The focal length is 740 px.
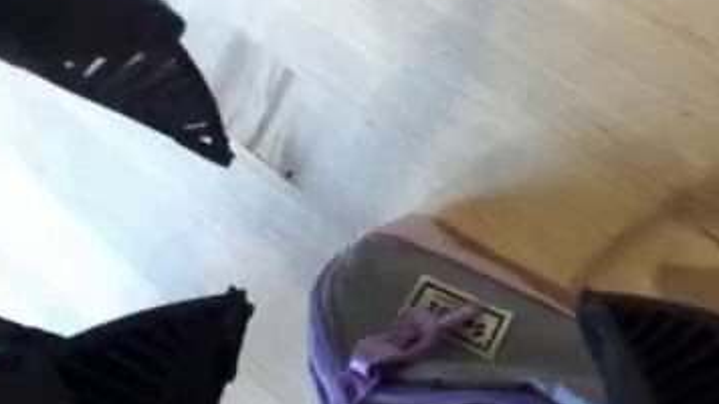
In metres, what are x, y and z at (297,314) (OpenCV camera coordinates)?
(-0.030, 0.056, 0.364)

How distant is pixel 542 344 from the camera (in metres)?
0.261

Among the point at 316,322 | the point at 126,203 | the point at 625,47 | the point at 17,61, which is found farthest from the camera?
the point at 126,203

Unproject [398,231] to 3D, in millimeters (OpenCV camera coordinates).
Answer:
(17, 13, 312)

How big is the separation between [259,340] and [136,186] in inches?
4.42

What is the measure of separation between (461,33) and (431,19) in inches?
0.66

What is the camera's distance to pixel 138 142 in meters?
0.413

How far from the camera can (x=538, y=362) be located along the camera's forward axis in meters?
0.255

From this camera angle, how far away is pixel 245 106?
0.384m

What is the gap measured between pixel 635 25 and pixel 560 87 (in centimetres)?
3.9

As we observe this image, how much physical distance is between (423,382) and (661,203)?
0.129 metres

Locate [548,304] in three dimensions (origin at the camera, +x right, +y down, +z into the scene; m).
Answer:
(0.073, 0.040, 0.280)

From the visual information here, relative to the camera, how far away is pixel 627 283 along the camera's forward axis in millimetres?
297

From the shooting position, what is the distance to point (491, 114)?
32.8 centimetres

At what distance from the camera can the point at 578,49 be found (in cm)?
31.4

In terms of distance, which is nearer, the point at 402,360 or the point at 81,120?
the point at 402,360

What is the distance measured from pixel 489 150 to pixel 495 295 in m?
0.077

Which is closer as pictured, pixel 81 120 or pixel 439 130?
pixel 439 130

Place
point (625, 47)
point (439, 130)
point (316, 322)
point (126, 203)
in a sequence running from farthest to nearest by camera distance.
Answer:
point (126, 203) > point (439, 130) > point (625, 47) > point (316, 322)

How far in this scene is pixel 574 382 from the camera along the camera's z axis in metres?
0.248

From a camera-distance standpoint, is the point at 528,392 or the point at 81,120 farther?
the point at 81,120

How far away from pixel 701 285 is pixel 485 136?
0.110 meters

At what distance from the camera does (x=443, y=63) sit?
1.115 feet
